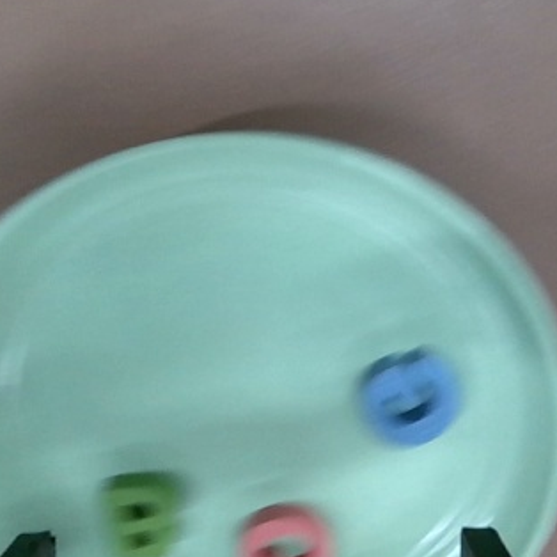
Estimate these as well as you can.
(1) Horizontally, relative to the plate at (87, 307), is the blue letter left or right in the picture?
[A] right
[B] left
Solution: [A] right
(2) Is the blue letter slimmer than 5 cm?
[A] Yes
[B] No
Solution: [A] Yes
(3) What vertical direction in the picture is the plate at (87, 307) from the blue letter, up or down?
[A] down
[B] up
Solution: [B] up
